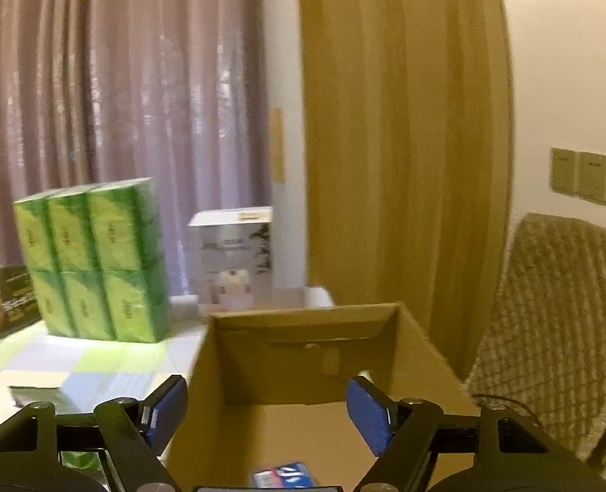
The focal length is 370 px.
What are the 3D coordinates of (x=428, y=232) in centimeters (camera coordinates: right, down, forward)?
(27.4, -3.4, 80.5)

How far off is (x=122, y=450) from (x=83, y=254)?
558mm

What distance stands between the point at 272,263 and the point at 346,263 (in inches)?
8.99

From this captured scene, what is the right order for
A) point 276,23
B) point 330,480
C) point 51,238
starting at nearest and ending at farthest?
point 330,480
point 51,238
point 276,23

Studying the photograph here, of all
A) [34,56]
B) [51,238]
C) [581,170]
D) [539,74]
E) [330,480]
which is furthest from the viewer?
[34,56]

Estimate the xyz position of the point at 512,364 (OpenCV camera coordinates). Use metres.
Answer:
(0.452, 0.236, 0.694)

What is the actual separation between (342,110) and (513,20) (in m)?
0.512

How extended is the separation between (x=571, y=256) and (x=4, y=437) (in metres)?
0.760

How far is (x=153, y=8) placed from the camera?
4.150 feet

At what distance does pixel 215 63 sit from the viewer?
1.358m

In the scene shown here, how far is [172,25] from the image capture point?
4.272ft

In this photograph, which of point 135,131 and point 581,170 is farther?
point 135,131

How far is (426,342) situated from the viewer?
32.6cm

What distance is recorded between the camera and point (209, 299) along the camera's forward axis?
622 mm

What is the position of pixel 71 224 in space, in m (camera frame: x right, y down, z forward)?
(-0.354, -0.042, 0.512)

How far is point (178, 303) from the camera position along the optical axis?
2.351 feet

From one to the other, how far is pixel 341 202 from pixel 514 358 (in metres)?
0.490

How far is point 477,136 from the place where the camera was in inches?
30.17

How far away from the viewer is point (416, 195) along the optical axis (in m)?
0.779

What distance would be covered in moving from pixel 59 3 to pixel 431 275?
1.723m

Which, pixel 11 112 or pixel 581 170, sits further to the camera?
pixel 11 112

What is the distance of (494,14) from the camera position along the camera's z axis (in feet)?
2.278

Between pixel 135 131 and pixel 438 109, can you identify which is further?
pixel 135 131
